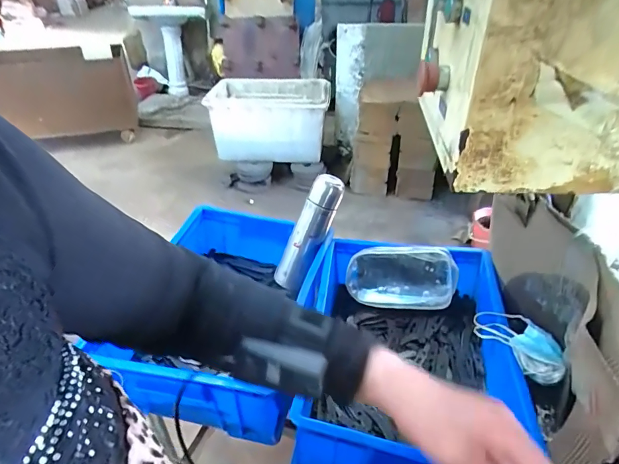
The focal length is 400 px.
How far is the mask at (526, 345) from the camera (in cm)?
56.9
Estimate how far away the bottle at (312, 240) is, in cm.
78.6
